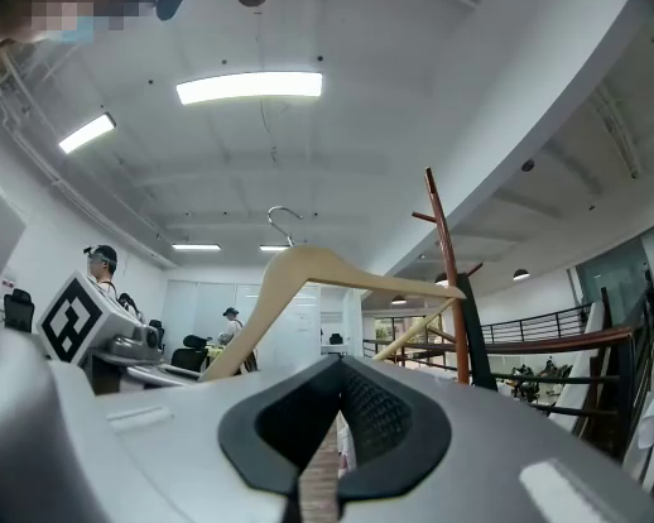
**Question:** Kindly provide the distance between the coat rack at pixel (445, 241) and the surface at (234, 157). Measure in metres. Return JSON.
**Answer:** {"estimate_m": 3.37}

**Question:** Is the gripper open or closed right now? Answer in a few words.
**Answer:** Partly open, tips together

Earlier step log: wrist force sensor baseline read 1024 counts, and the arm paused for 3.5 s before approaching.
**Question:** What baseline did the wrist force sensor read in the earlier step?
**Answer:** The wrist force sensor baseline read 1024 counts.

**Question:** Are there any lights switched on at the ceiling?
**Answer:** Yes, several ceiling lights are on.

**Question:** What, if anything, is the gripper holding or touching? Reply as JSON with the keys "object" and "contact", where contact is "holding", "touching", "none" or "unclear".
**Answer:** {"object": "wooden clothes hanger", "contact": "unclear"}

